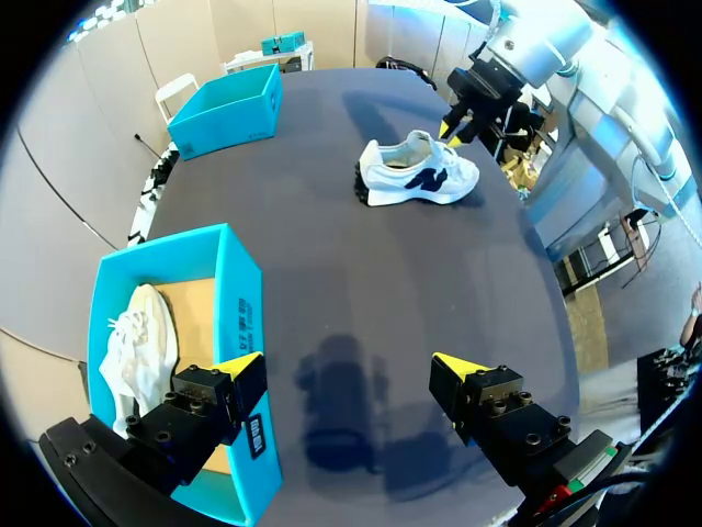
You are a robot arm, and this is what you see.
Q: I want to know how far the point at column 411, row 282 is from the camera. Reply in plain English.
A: The point at column 411, row 282 has a depth from the camera of 15.1 inches.
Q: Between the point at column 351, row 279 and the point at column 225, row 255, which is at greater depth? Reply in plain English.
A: Seen from the camera, of the point at column 351, row 279 and the point at column 225, row 255 the further one is the point at column 351, row 279.
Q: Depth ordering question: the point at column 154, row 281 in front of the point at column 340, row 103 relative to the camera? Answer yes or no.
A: yes
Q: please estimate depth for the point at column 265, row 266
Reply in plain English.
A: Relative to the camera, the point at column 265, row 266 sits at a depth of 15.2 inches.
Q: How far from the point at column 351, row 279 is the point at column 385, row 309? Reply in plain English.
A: As the crow flies, the point at column 385, row 309 to the point at column 351, row 279 is 2.9 inches.
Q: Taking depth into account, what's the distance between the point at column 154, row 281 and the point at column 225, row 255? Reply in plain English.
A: The point at column 154, row 281 and the point at column 225, row 255 sit about 10.6 inches from each other.
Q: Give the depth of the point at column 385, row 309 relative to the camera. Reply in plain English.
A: The estimated depth of the point at column 385, row 309 from the camera is 14.3 inches.
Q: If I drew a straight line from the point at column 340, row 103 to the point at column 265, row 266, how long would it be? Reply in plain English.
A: The estimated distance from the point at column 265, row 266 to the point at column 340, row 103 is 24.2 inches.
